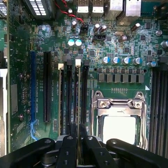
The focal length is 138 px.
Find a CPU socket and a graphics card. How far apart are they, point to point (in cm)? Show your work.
CPU socket: pixel (119, 122), depth ≈ 18.0 cm
Graphics card: pixel (0, 115), depth ≈ 11.5 cm
Offset across the image ≈ 12.7 cm
Depth offset = 18.0 - 11.5 = 6.5 cm
Straight-line distance = √(offset across the image² + depth offset²) = √(12.7² + 6.5²) = 14.3 cm
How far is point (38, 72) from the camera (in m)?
0.184
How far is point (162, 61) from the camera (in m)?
0.177
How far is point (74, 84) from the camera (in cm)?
18.0
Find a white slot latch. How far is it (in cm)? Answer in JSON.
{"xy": [77, 62], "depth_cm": 16.2}
